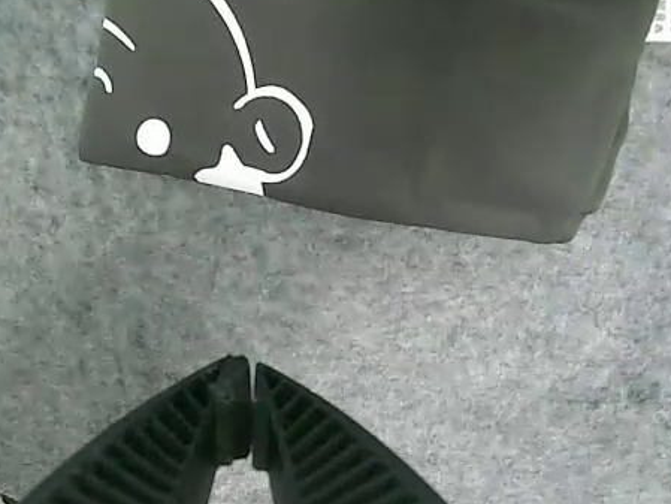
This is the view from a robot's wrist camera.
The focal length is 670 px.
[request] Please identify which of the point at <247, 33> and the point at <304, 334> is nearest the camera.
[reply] point at <247, 33>
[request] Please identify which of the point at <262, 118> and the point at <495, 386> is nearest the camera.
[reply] point at <262, 118>
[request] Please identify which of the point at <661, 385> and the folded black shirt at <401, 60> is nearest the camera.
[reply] folded black shirt at <401, 60>
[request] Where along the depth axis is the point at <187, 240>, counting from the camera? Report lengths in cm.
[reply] 23.1
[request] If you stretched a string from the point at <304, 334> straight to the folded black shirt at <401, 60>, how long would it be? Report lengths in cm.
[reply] 10.3
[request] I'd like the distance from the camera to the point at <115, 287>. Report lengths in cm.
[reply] 23.3
